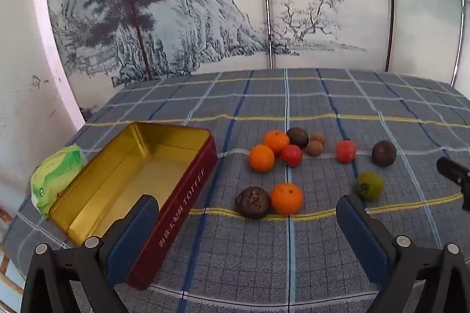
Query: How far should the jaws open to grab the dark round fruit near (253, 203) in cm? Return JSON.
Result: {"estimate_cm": 3.8}
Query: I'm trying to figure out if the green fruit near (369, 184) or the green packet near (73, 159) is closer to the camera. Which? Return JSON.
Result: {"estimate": "green fruit"}
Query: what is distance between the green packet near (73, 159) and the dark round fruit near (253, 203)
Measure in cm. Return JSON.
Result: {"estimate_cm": 29.5}
